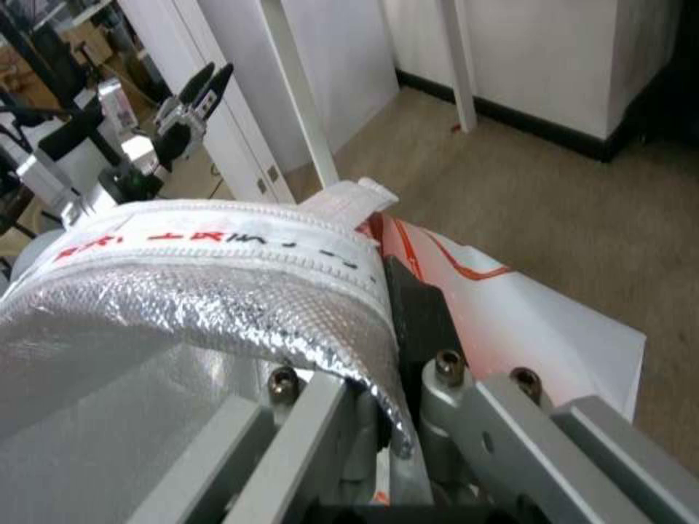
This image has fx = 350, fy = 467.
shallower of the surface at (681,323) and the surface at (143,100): The surface at (681,323)
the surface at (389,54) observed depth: 1.49 m
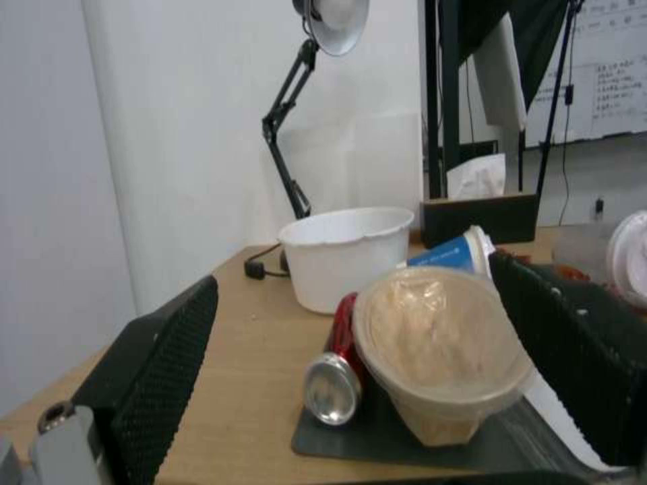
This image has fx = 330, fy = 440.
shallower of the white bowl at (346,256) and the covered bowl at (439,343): The covered bowl
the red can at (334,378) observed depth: 0.27 m
